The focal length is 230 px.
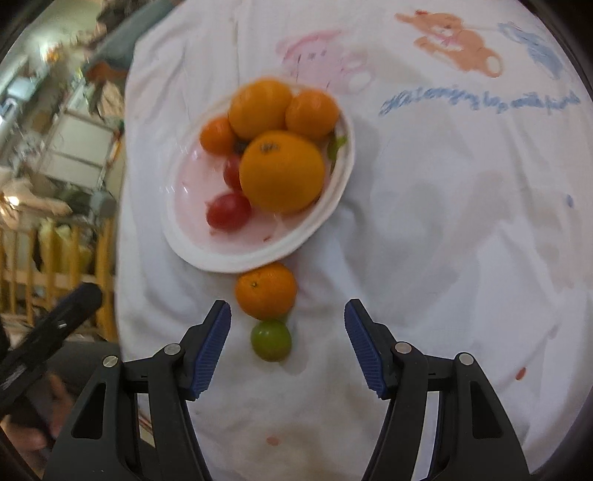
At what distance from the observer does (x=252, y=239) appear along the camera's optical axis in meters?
0.184

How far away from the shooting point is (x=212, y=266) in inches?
6.71

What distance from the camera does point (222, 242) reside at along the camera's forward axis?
0.636ft

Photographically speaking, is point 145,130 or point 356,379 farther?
point 145,130

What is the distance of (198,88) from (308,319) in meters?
0.328

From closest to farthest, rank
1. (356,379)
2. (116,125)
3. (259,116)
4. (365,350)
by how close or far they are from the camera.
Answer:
(365,350)
(356,379)
(259,116)
(116,125)

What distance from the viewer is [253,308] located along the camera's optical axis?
0.151m

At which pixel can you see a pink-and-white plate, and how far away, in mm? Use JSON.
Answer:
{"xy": [208, 244], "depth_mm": 195}

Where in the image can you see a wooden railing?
(55, 259)

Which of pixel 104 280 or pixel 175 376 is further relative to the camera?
pixel 104 280

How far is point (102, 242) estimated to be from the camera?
3.564 feet

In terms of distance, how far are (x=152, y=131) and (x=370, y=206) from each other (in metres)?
0.321

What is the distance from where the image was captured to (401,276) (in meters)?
0.132

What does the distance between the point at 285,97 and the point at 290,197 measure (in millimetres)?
91

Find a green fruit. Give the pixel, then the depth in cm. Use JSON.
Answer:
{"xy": [270, 340], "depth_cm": 15.0}

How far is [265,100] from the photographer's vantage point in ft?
0.514

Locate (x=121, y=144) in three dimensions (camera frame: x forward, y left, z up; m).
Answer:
(1.679, 1.677, 1.030)

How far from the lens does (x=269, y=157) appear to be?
0.450 ft

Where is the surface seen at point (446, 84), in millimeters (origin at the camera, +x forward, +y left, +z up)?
(117, -130, 132)

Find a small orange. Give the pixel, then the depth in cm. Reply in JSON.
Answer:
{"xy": [266, 291], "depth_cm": 14.8}

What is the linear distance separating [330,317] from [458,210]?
0.377 ft
